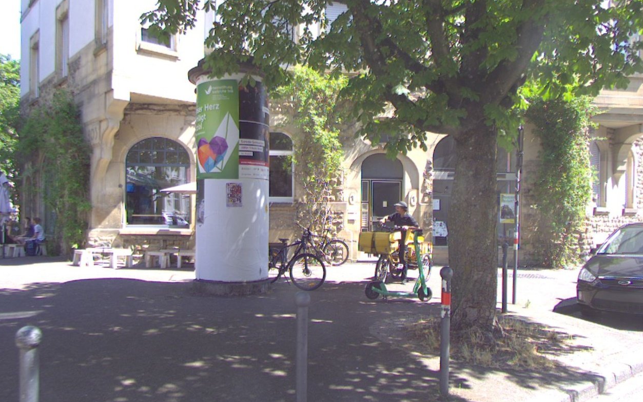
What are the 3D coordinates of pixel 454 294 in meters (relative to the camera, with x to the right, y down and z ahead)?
(1.57, 1.08, 6.18)

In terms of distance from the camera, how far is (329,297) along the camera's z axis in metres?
8.49

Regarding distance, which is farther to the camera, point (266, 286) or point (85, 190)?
point (85, 190)

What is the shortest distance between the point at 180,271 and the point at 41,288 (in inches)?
133

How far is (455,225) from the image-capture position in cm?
613

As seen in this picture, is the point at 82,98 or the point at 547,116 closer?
the point at 82,98

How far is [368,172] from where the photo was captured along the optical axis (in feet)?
49.3

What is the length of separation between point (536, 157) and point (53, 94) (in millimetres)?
13896

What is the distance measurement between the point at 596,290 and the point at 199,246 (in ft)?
21.5

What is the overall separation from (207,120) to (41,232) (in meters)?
10.5

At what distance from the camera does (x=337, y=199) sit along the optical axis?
47.8 feet

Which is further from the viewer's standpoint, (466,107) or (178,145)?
(178,145)

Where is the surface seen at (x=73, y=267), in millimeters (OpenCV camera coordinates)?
(-5790, 1497, 11436)

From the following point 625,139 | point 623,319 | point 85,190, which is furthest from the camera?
point 625,139

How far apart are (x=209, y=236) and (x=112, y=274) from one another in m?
3.34

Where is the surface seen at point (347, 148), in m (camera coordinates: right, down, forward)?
(0.71, -1.43, 14.49)

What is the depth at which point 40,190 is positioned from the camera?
49.1ft

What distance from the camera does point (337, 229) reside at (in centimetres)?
1451

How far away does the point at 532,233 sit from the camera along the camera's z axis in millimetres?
15392

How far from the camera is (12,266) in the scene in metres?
11.9

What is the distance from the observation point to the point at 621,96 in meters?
15.9

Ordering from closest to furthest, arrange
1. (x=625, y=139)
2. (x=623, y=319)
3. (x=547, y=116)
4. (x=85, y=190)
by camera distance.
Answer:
1. (x=623, y=319)
2. (x=85, y=190)
3. (x=547, y=116)
4. (x=625, y=139)

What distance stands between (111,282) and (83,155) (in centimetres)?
513
